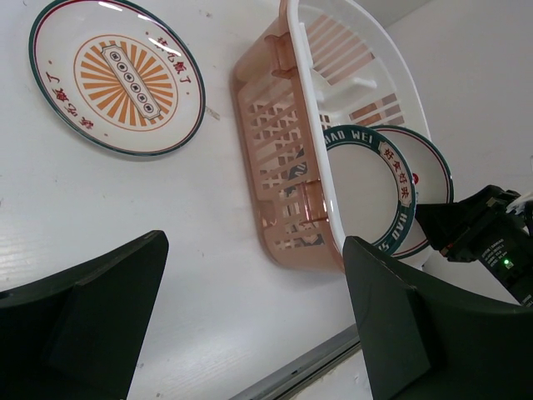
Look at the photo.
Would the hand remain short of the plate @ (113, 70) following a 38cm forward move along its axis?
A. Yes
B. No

B

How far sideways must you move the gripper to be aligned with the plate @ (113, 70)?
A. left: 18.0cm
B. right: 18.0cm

A

